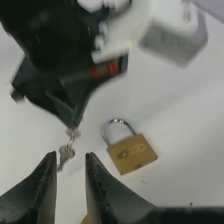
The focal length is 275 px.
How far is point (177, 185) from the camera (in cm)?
42.0
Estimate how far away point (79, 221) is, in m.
0.40
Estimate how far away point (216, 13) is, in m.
0.67
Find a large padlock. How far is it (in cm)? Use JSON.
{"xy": [130, 152], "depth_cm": 44.1}
